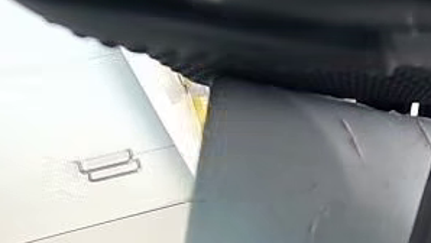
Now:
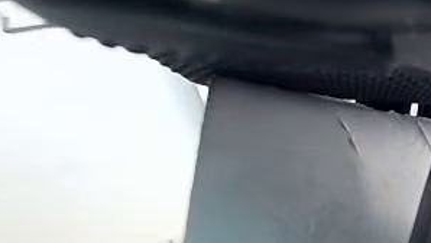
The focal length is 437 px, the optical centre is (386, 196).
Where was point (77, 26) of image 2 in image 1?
on the gripper
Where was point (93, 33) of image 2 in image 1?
on the gripper
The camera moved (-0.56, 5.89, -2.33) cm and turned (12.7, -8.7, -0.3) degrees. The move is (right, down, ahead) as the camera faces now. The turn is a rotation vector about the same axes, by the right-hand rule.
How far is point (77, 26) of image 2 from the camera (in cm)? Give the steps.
In image 1: it moves with the camera, so can't triangulate
Depth by eye: about 6.8 cm
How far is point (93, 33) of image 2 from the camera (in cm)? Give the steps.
In image 1: it moves with the camera, so can't triangulate
Depth by eye: about 7.0 cm
